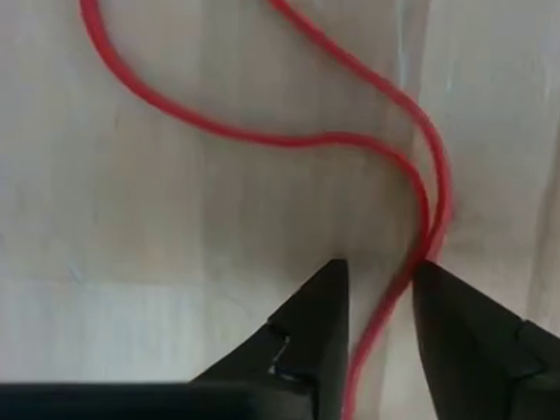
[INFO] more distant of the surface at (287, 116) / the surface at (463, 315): The surface at (287, 116)
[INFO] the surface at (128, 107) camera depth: 0.101 m
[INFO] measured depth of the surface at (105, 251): 0.111 m
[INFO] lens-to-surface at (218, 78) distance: 0.098 m
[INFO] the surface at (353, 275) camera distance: 0.109 m
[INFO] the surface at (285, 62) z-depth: 0.096 m
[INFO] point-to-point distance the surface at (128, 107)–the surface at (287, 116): 0.032 m
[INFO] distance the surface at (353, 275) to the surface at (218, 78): 0.052 m
